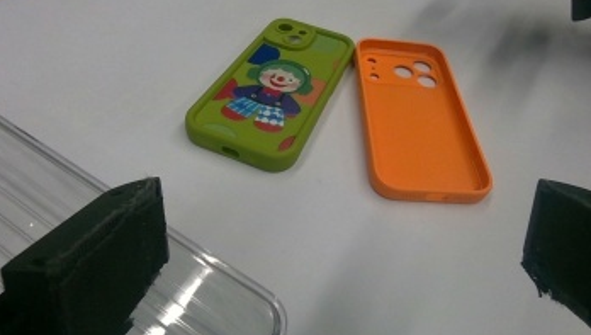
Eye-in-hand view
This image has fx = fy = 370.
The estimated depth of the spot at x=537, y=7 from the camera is 15.7 in.
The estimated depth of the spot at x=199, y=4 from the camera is 13.7 in.
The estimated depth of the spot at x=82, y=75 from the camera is 10.7 in.
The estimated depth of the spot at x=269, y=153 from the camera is 8.6 in.
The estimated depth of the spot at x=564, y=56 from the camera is 13.3 in.
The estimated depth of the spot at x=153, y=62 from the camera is 11.3 in.
